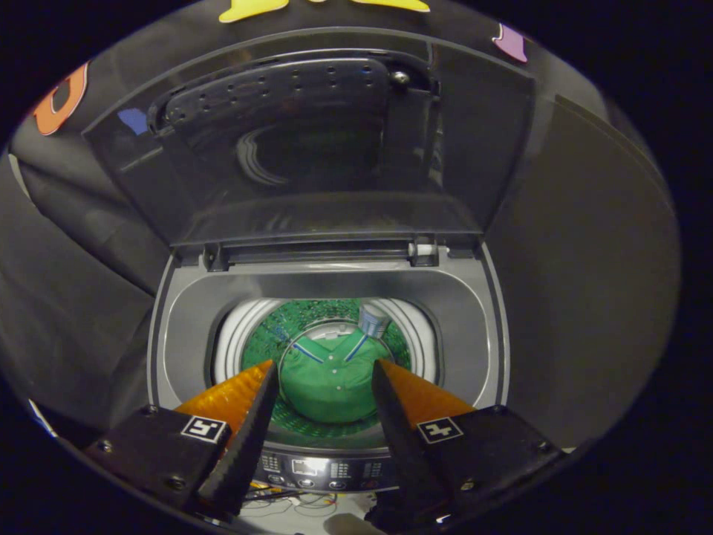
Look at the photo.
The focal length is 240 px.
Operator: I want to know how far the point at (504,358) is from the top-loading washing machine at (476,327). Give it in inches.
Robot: approximately 1.8 in
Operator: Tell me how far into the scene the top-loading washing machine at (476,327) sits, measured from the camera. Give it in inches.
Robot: approximately 7.3 in
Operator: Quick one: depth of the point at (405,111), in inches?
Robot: approximately 4.7 in
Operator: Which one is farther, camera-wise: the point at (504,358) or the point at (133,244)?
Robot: the point at (133,244)
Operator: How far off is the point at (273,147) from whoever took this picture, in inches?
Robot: approximately 5.5 in
